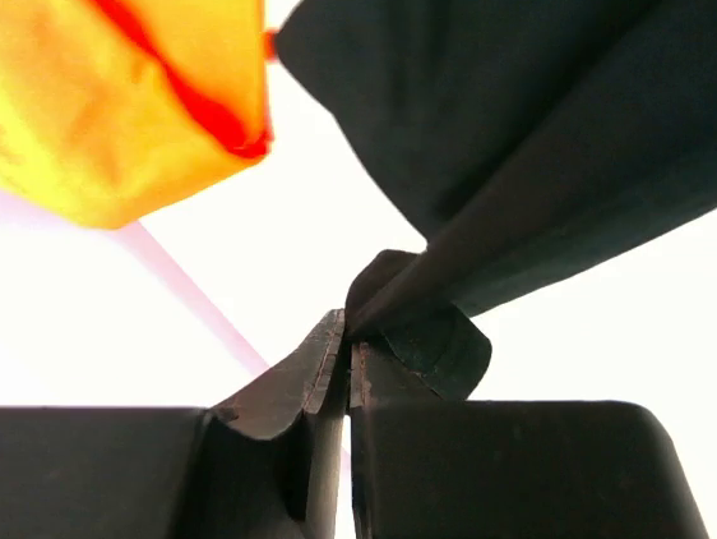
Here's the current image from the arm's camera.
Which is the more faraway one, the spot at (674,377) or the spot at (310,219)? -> The spot at (310,219)
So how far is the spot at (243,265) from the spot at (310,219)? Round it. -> 4 inches
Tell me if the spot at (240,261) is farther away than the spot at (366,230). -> Yes
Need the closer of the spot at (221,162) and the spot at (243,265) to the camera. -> The spot at (221,162)
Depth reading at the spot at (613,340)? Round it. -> 9 inches
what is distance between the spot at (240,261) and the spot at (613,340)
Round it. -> 10 inches
